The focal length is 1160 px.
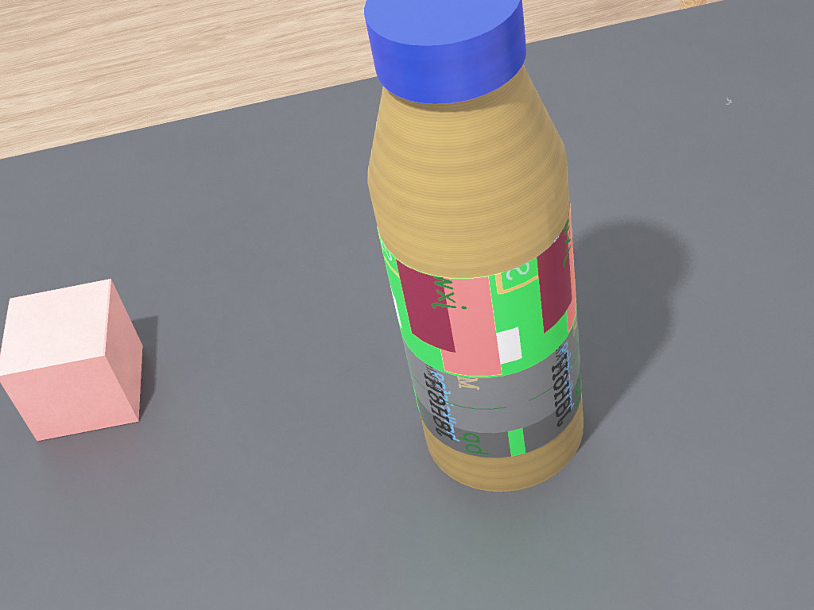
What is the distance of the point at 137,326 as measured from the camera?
1.183ft

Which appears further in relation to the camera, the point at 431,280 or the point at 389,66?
the point at 431,280

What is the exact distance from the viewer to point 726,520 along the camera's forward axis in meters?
0.283

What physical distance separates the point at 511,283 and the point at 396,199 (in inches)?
1.22

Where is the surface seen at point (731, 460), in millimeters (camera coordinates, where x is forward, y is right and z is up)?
(295, 83, -40)

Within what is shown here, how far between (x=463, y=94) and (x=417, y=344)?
2.82 inches

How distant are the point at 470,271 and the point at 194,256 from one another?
162mm

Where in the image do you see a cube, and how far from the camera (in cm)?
(71, 360), 31.2 cm

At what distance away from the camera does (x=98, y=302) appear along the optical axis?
0.326m

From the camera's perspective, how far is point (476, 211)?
230mm

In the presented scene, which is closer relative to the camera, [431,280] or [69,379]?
[431,280]

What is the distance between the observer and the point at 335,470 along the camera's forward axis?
31.1 cm

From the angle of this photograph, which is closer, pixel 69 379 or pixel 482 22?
pixel 482 22

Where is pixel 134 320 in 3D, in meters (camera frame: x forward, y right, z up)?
(0.363, -0.085, -0.005)

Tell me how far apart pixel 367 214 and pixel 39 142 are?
1.381m

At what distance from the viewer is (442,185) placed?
0.229 m

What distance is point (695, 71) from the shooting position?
1.337 feet

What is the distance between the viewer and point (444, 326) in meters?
0.255
